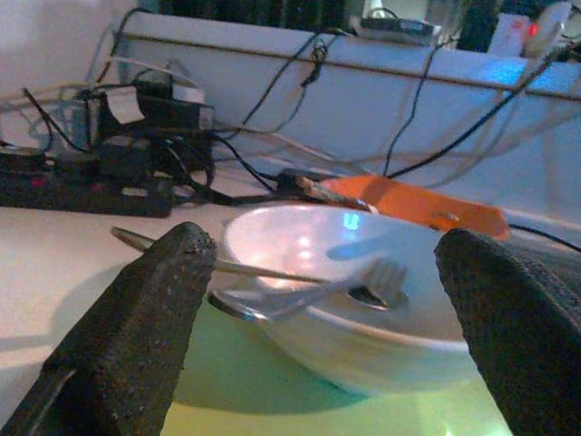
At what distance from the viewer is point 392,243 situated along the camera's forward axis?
0.26 m

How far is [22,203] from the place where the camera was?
0.35 meters

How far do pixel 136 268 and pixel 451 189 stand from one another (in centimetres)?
52.4

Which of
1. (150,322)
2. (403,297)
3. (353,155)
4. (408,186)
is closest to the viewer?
(150,322)

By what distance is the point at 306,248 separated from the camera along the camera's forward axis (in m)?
0.25

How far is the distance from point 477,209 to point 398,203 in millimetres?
84

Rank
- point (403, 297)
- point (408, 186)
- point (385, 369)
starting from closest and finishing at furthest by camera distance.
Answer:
point (385, 369)
point (403, 297)
point (408, 186)

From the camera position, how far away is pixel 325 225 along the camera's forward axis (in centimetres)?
26.0

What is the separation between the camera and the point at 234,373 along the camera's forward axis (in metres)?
0.18

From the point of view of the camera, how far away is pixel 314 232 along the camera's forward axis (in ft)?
0.84

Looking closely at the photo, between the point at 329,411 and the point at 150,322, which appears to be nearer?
the point at 150,322

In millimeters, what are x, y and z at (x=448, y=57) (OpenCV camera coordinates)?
(204, -213, 472)

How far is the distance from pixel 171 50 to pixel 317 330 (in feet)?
1.98

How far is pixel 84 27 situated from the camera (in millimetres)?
553

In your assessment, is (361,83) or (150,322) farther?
(361,83)

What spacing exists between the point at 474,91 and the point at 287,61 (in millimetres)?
264

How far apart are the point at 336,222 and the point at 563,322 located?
203mm

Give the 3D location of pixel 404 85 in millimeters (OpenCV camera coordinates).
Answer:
(155, -186, 500)

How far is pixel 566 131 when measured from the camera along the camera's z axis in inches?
18.08

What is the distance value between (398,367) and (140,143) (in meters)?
0.34

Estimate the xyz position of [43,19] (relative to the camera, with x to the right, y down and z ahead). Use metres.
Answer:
(-0.340, -0.276, 0.497)

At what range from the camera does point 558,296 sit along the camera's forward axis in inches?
2.64

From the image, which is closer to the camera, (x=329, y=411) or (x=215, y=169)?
(x=329, y=411)
